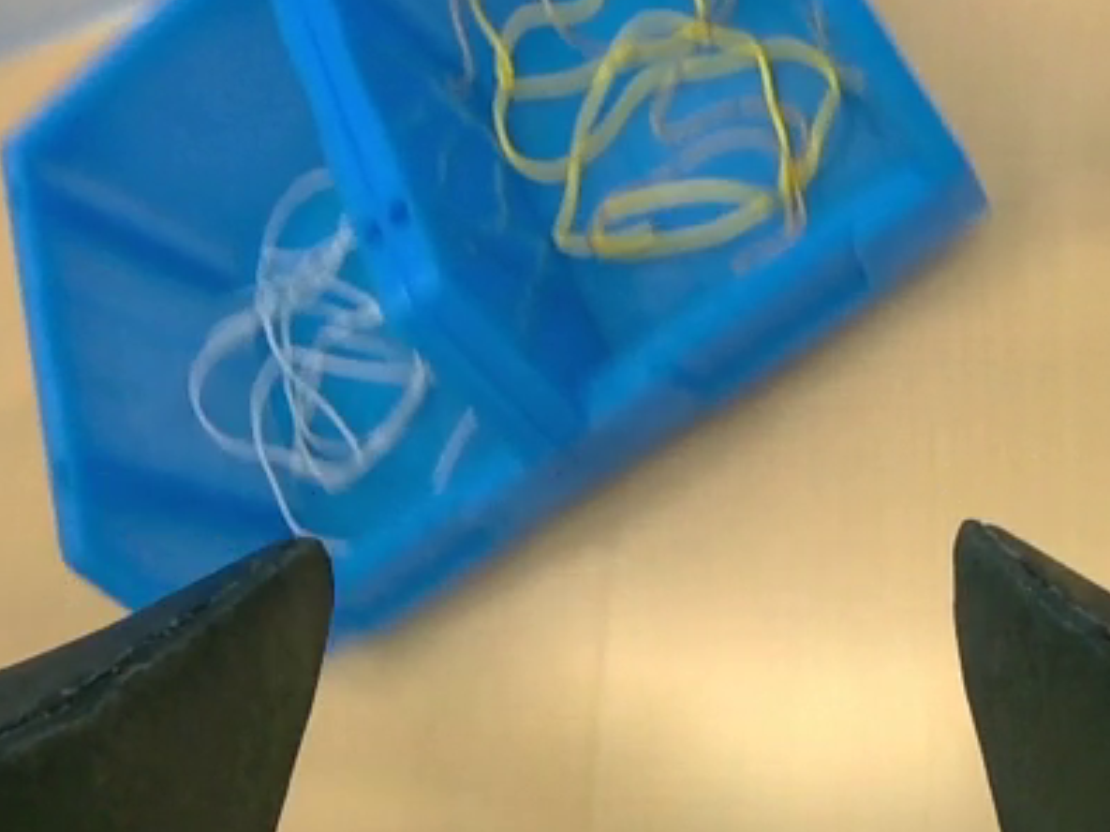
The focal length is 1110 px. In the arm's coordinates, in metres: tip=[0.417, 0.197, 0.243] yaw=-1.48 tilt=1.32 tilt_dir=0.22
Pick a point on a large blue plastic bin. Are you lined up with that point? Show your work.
Large blue plastic bin: at (299, 54)
Going straight down, the gripper lands at: (994, 741)
Gap right in the image ≈ -0.178 m
Gap up in the image ≈ 0.223 m
Image right, in the arm's axes = (cos(yaw), sin(yaw)) = (cos(-1.48), sin(-1.48)) = (0.091, -0.996)
Image up, in the arm's axes = (-sin(yaw), cos(yaw)) = (0.996, 0.091)
Move = gap right × image right + gap up × image up = -0.178 × (0.091, -0.996) + 0.223 × (0.996, 0.091) = (0.206, 0.198) m
Target = tip + move = (0.417, 0.197) + (0.206, 0.198) = (0.623, 0.395) m
Distance to move = √(0.206² + 0.198²) = 0.286 m
Lined up (within 0.02 m)? 0.286 ≥ 0.02, so no
